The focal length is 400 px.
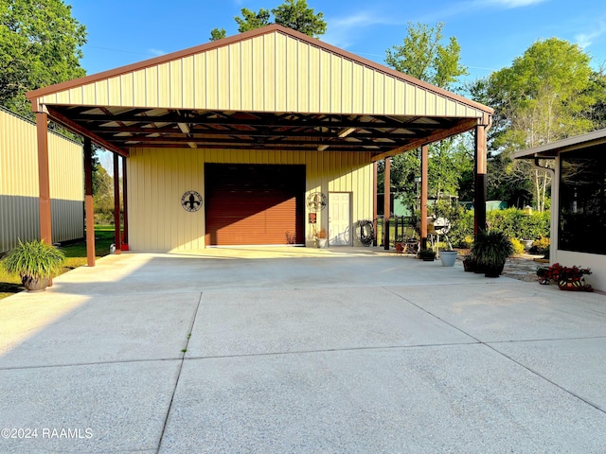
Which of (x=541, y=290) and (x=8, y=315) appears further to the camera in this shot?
(x=541, y=290)

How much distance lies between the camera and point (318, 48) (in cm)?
739

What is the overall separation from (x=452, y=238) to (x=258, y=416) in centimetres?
1226

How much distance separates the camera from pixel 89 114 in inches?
320

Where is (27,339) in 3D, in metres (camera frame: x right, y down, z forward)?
(-2.72, 1.11, 3.97)

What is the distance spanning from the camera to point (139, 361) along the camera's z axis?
334cm

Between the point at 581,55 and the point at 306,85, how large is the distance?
1825 cm

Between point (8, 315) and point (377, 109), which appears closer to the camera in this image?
point (8, 315)

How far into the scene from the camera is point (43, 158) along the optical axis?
271 inches

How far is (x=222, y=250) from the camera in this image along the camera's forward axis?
12688 mm

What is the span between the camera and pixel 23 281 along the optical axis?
251 inches

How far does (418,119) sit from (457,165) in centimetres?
1153

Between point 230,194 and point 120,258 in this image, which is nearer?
point 120,258

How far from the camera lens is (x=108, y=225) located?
30641 mm

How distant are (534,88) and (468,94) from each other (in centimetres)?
541

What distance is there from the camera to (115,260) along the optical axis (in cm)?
1017

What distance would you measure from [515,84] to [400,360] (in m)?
20.8

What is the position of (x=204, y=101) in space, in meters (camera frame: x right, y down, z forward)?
(-1.71, -2.19, 7.03)

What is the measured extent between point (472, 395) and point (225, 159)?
11.5 m

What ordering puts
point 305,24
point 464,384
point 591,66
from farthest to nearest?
point 305,24 > point 591,66 > point 464,384

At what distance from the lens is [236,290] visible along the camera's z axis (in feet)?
20.5

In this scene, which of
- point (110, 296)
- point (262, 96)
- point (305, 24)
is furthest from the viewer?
point (305, 24)

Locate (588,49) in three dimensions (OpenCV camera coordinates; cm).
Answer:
(1382, -859, 1945)
